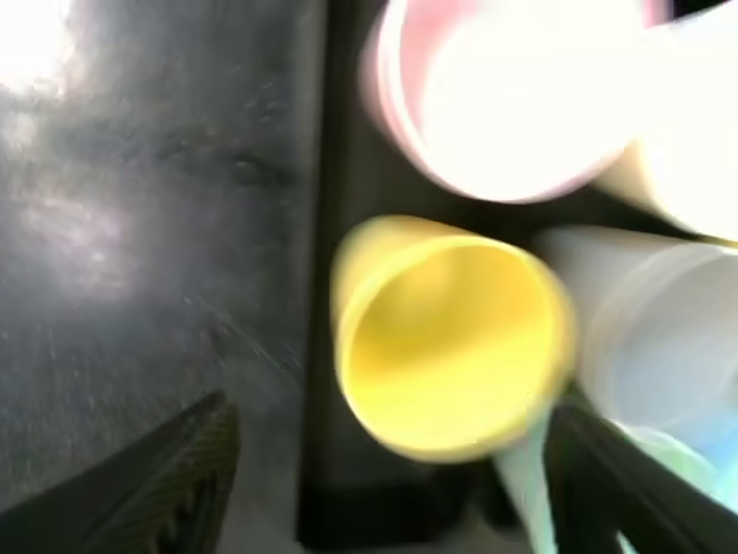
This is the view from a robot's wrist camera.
[request] Find which of the spot at pixel <191, 419> and the pink cup near <501, 93> lies farther from the camera. Reply in plain English.
[reply] The pink cup near <501, 93> lies farther out.
[request] Find which of the spot at pixel <40, 351> and the spot at pixel <369, 479> lies farther from the camera. Reply in plain English.
[reply] The spot at pixel <369, 479> lies farther out.
[request] Find which of the spot at pixel <577, 283> and the spot at pixel <159, 407> lies farther from the camera. Reply in plain English.
[reply] The spot at pixel <159, 407> lies farther out.
